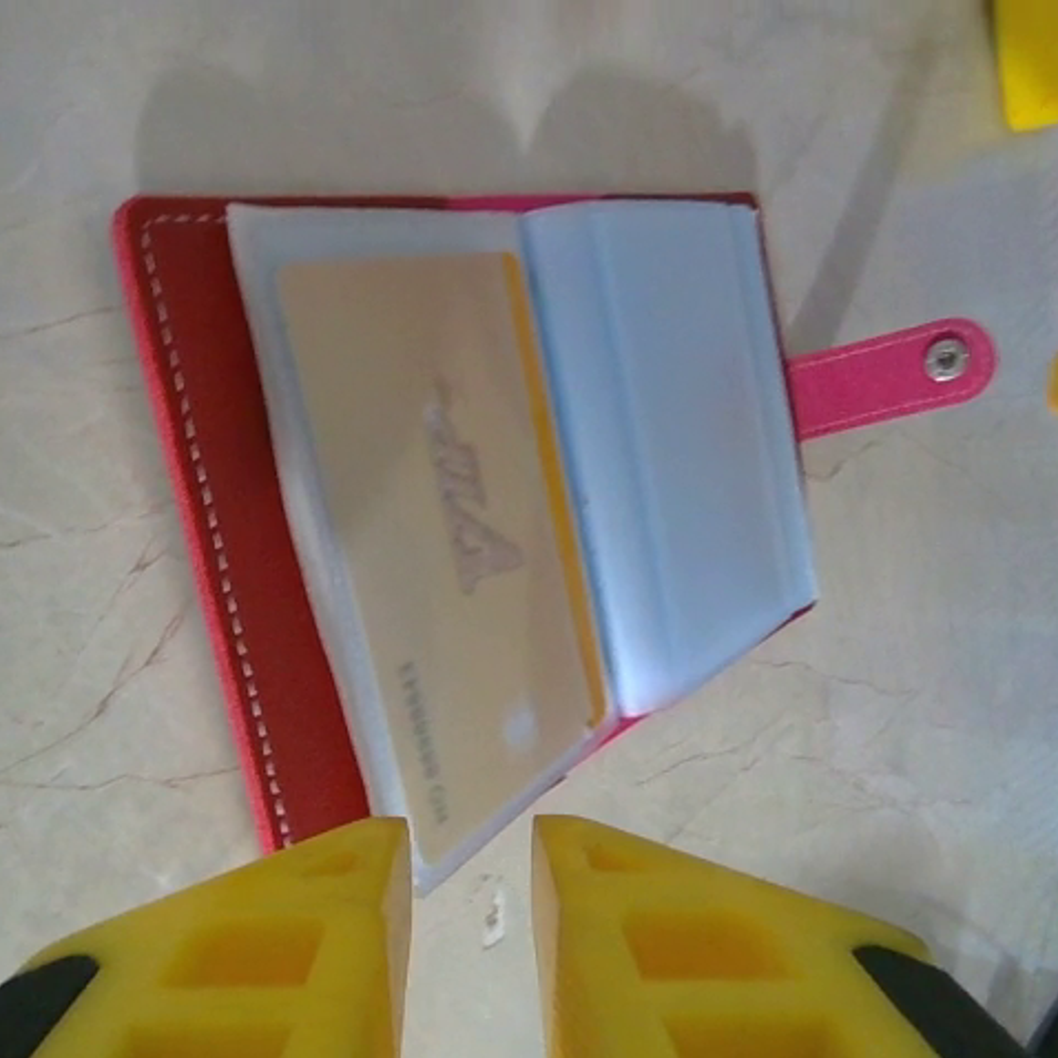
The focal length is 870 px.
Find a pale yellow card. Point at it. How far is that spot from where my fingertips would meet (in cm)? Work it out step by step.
Where the fingertips would meet: at (470, 863), depth ≈ 9.3 cm
Pale yellow card: at (415, 353), depth ≈ 13.0 cm
Forward = object depth - fingertip depth = 13.0 - 9.3 = 3.7 cm
Right of the fingertips ≈ -0.8 cm
Down from the fingertips ≈ -6.2 cm
Straight-line distance = √(forward² + right² + down²) = √(3.7² + (-0.8)² + (-6.2)²) = 7.3 cm
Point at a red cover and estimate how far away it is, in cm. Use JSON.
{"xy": [173, 242], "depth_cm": 11.1}
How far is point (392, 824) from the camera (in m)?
0.086
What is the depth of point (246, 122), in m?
0.124
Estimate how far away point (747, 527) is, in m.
0.193
